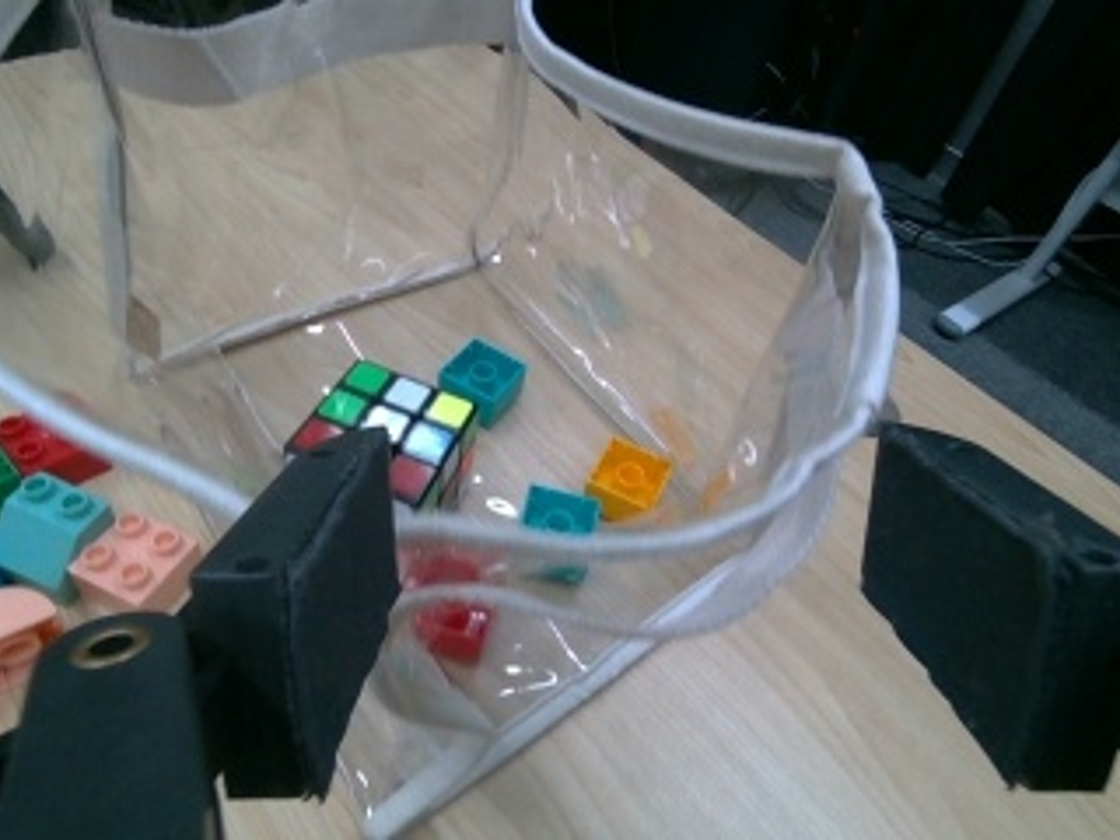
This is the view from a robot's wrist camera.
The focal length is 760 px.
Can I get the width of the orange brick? I'd say 34 mm.
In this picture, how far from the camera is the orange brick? Somewhere near 353 mm.
